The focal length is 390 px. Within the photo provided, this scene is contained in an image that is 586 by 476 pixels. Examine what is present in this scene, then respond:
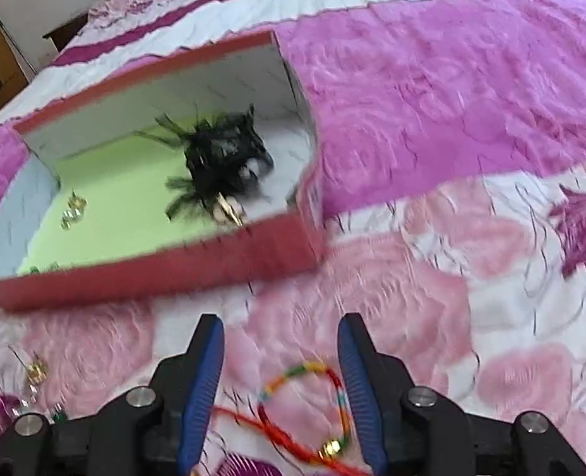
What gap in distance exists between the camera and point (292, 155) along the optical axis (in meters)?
0.283

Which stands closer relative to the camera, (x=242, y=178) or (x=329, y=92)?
(x=242, y=178)

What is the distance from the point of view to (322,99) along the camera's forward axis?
32.2cm

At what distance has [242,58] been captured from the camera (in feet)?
0.888

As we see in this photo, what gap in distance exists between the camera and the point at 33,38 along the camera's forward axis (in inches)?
70.00

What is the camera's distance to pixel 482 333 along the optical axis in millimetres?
160

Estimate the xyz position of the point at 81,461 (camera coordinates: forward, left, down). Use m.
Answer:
(0.061, 0.043, 0.046)

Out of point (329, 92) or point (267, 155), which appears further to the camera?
point (329, 92)

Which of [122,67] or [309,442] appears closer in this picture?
[309,442]

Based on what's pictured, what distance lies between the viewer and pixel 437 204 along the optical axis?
0.707 feet

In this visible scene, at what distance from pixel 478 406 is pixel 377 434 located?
0.099 metres

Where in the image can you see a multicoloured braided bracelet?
(309, 398)

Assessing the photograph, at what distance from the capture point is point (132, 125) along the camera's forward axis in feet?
1.043

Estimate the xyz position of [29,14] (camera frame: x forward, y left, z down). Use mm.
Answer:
(1654, 1593, -1351)

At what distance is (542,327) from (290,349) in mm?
125

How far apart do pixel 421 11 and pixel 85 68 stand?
0.724 metres

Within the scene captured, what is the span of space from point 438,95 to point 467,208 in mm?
126

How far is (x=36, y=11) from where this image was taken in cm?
164.7
